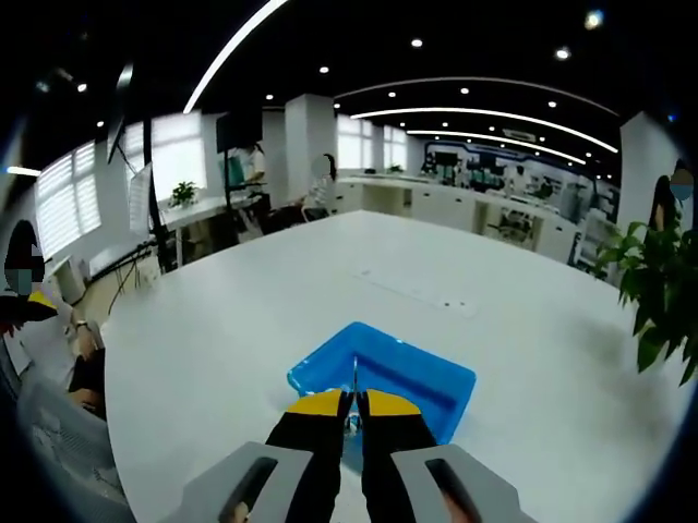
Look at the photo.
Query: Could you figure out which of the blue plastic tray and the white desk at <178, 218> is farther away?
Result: The white desk.
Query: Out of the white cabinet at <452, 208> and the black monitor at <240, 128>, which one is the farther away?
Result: The white cabinet.
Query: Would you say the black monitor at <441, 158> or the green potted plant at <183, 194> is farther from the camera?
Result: The black monitor.
